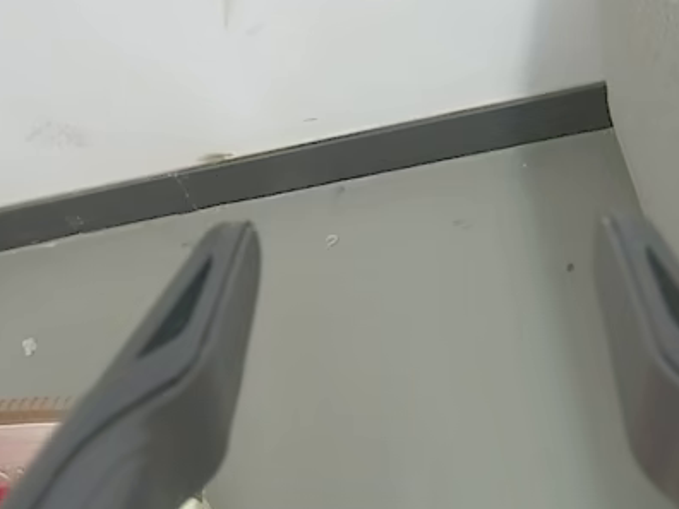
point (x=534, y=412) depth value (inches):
20.8
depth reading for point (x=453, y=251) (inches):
24.5
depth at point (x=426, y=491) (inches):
20.3
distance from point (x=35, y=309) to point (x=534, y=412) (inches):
15.9
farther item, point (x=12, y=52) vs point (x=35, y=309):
point (x=35, y=309)
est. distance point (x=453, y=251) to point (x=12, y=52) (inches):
13.4
